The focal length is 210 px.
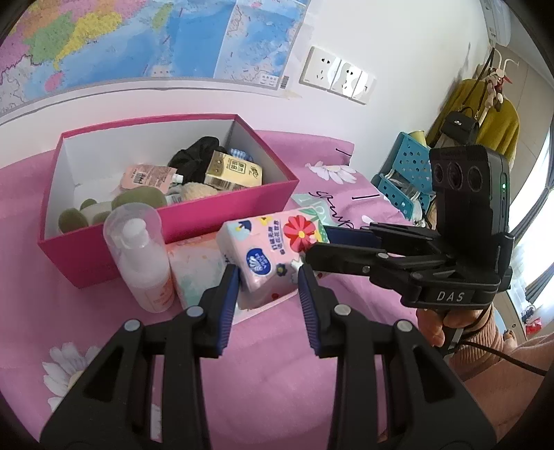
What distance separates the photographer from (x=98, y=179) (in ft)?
0.775

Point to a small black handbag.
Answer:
(461,126)

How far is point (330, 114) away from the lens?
46.9 cm

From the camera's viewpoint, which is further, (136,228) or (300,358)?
(300,358)

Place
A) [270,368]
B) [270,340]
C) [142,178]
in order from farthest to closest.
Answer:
[142,178], [270,340], [270,368]

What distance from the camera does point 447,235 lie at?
0.140m

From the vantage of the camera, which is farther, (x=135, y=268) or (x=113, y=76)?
(x=113, y=76)

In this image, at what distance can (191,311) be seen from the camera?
2.80 inches

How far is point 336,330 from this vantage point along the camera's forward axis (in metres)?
0.066

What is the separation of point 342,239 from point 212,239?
11.6cm

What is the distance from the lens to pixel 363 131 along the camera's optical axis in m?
0.579

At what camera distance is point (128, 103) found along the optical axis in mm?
237

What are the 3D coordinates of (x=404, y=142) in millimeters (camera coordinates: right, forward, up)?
(553, 701, 311)

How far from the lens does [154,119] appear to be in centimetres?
23.7

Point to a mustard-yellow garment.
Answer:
(503, 128)

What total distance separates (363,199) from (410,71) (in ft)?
1.656

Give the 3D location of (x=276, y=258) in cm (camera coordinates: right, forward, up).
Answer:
(0.4, 11.3, -2.2)

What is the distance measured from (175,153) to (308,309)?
1.009 feet

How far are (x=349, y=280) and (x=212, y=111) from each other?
35.6 cm
